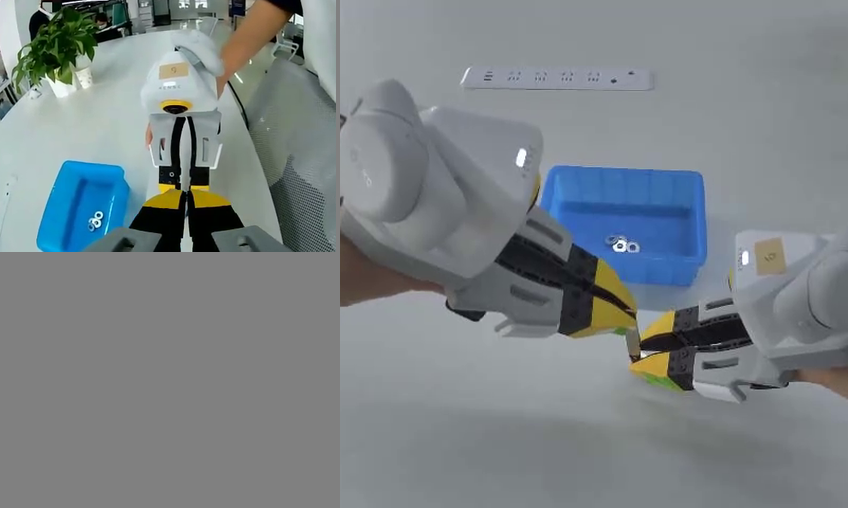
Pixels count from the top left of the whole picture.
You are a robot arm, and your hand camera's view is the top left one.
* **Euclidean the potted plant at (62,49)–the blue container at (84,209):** 19.1 inches
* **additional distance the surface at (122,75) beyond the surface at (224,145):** 12.8 inches
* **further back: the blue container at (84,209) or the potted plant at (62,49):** The potted plant
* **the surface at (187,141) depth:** 12.3 inches
